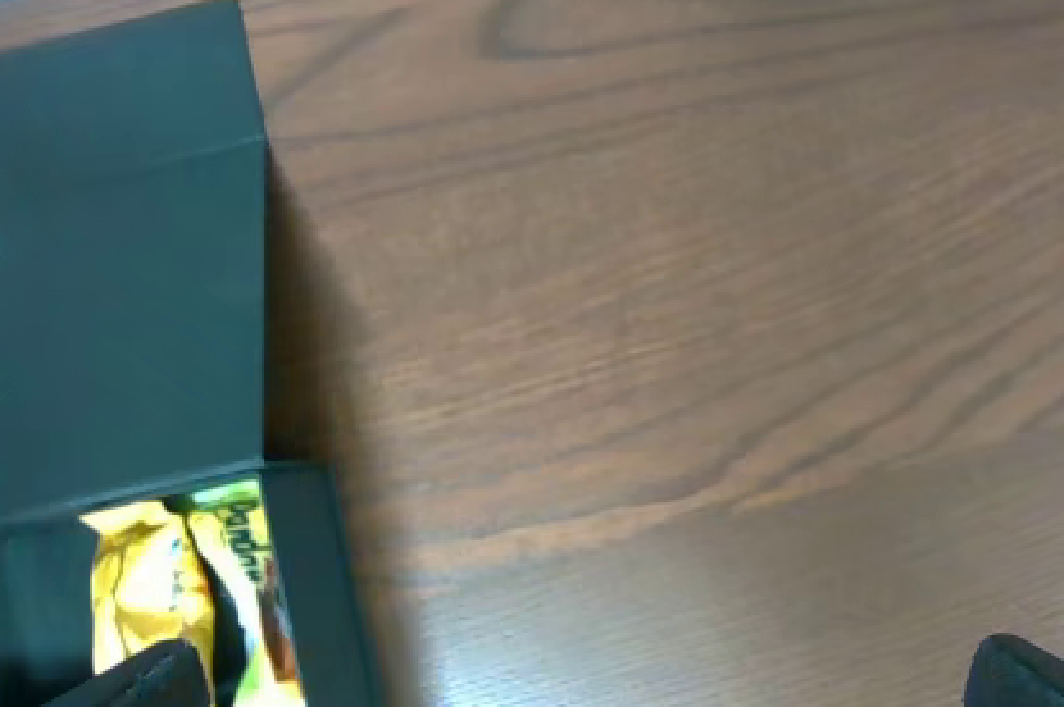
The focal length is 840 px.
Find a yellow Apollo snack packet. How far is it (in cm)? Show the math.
Pixel: (152, 595)
Opposite edges: (94, 601), (209, 593)
Span in the image = √((209 - 94)² + (601 - 593)²) = 115 px
True span ≈ 5.0 cm
Depth = focal length · true span / span in the image = 840 · 5.0 / 115 = 36.5 cm
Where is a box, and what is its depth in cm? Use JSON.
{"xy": [49, 398], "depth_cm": 35.5}
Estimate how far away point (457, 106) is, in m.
0.416
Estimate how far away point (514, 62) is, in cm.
41.6
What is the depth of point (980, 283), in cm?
40.5
